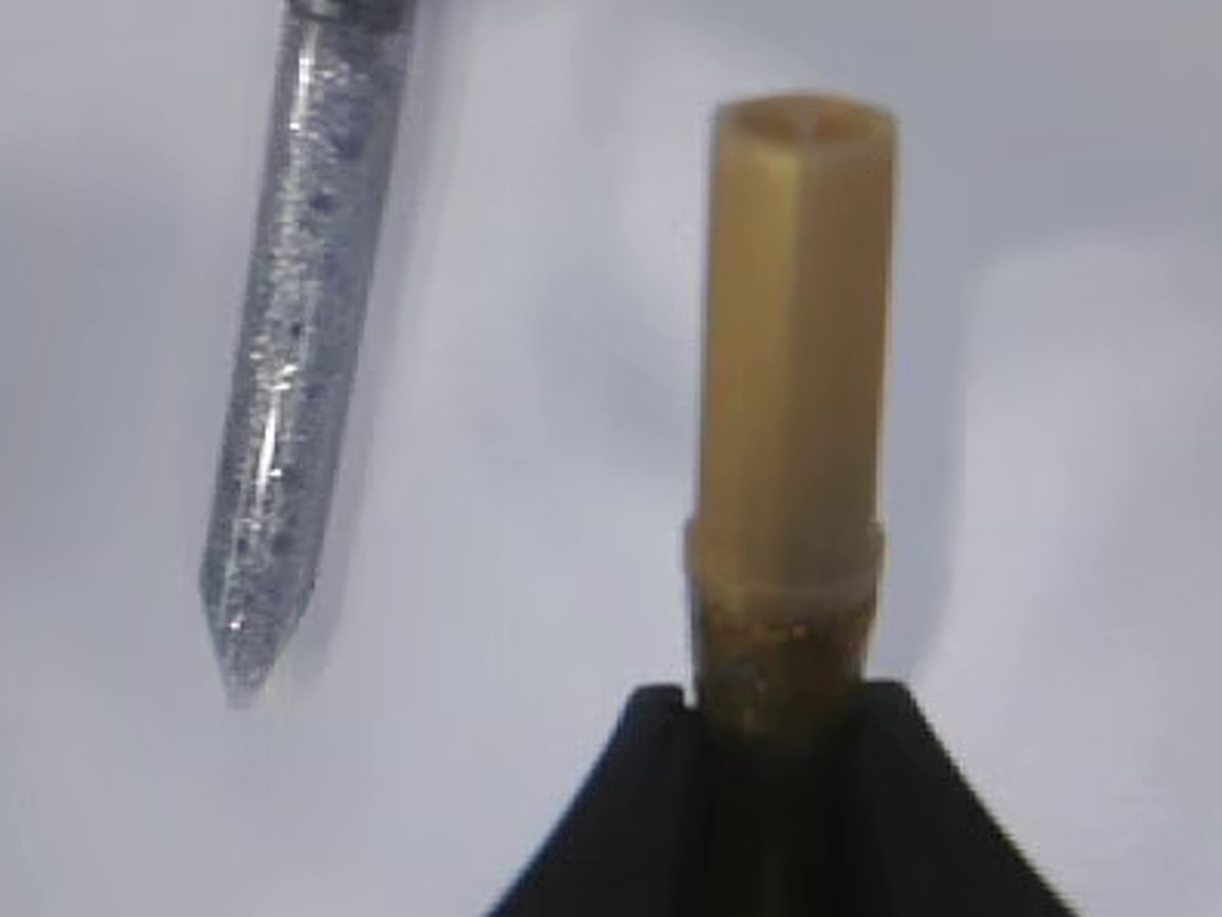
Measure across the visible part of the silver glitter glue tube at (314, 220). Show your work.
Physical span ~ 1.6 cm
Edge pixels: (260, 212), (382, 231)
Span in the image = sqrt((382 - 260)**2 + (231 - 212)**2) = 123 px
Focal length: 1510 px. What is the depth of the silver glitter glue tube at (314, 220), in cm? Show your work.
Depth = focal length * physical span / span in the image = 1510 * 1.6 / 123 = 19.6 cm
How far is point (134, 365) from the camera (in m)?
0.219
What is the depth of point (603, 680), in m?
0.221
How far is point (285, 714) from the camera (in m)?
0.231
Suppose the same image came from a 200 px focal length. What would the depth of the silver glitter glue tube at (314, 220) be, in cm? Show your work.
Depth = focal length * physical span / span in the image = 200 * 1.6 / 123 = 2.6 cm
